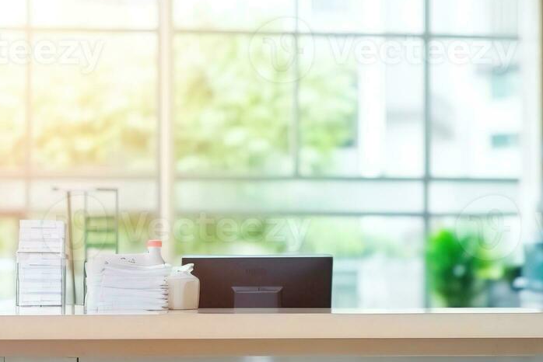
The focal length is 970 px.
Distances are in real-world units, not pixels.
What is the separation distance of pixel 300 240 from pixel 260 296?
687 centimetres

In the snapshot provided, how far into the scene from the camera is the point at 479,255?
10189mm

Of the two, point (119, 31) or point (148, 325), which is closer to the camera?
point (148, 325)

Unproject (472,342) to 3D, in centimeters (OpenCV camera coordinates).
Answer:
(63, 51, 298)

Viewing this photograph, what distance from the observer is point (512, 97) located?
10.4 m

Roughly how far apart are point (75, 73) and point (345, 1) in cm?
297

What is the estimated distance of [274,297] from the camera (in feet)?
10.9

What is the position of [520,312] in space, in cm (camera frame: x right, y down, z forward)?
(76, 40, 291)

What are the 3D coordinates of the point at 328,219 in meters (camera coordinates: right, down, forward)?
(0.61, 0.41, 10.25)

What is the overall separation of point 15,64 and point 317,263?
26.0 ft

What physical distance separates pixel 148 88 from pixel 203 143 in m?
0.84

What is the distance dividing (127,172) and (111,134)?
0.44m

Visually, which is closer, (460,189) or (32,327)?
(32,327)

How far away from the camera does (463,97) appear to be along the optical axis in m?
10.5

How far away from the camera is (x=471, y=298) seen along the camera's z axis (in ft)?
33.2

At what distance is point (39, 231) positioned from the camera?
3467 mm

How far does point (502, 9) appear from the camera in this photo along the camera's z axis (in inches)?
415

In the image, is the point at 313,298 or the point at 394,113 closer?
the point at 313,298

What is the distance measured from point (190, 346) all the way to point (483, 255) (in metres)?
7.58

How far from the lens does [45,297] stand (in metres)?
3.44

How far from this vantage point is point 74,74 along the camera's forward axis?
10513 millimetres
